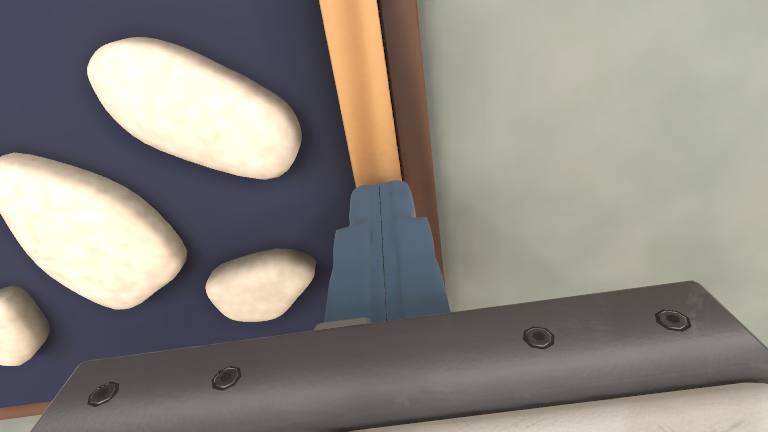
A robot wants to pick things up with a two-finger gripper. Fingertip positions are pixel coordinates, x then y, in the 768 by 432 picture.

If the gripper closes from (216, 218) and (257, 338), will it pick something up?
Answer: Yes

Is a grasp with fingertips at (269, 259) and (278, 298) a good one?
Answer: No

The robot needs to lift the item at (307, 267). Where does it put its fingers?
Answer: [[254, 234], [276, 321]]

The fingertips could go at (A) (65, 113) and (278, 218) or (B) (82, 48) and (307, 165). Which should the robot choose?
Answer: B

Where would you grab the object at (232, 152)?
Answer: [[183, 174], [227, 36]]

